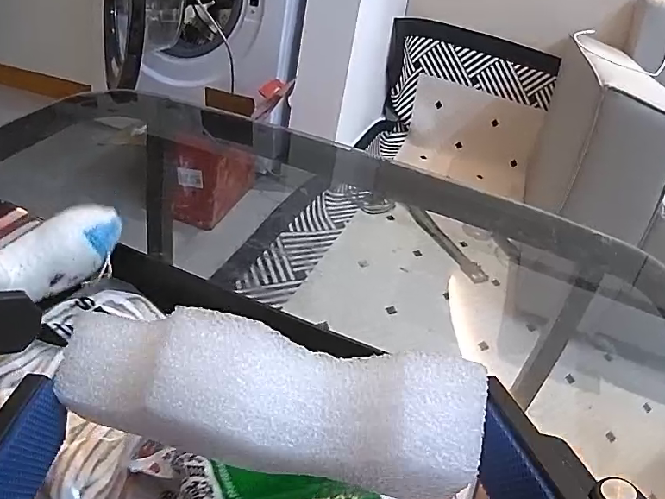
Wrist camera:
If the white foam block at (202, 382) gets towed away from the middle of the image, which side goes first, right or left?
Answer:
left
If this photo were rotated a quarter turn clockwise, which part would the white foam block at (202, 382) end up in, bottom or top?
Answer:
top
